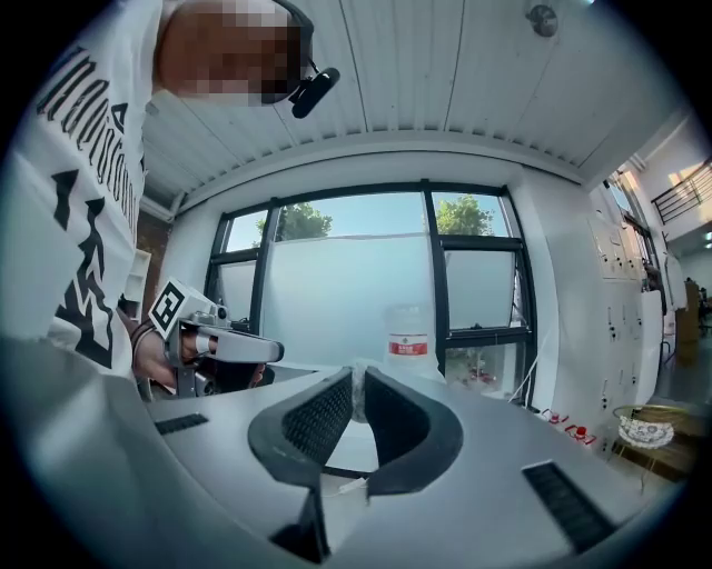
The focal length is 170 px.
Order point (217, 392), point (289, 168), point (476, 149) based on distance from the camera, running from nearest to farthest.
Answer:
point (217, 392) → point (476, 149) → point (289, 168)

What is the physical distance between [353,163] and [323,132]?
17.50 inches

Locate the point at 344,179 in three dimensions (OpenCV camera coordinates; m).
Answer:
(-0.147, -1.088, 1.567)

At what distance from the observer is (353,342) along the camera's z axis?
1.391 m

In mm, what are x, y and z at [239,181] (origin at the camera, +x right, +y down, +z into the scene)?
(-1382, -1199, 1531)

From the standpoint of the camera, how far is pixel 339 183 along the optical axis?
1.620m

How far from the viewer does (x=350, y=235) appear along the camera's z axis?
1578mm

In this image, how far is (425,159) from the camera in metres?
1.290

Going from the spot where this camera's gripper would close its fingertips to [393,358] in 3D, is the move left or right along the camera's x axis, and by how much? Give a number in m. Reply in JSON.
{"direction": "right", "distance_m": 0.182}

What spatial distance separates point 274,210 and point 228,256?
0.796 metres

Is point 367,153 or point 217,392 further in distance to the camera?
point 367,153

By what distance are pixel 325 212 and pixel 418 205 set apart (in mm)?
970

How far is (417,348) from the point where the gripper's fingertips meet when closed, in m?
0.749

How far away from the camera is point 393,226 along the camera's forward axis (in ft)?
5.032

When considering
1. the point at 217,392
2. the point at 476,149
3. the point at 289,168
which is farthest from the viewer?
the point at 289,168

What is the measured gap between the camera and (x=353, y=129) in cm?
124.9

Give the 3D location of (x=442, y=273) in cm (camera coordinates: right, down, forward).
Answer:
(68.1, -8.7, 128.4)

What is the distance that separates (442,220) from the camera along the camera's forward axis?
1.501 metres

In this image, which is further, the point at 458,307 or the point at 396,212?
the point at 396,212

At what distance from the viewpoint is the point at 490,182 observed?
137.8 cm

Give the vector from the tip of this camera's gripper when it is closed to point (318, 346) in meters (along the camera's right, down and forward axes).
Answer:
(-0.350, 0.500, 1.325)

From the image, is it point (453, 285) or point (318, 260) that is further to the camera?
point (318, 260)

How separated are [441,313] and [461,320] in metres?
0.276

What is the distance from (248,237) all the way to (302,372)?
5.562 feet

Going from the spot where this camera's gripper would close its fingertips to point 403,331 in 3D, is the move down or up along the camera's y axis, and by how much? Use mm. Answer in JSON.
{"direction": "down", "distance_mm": 178}

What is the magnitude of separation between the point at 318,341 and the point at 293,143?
1981 millimetres

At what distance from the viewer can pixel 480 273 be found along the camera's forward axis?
4.431 feet
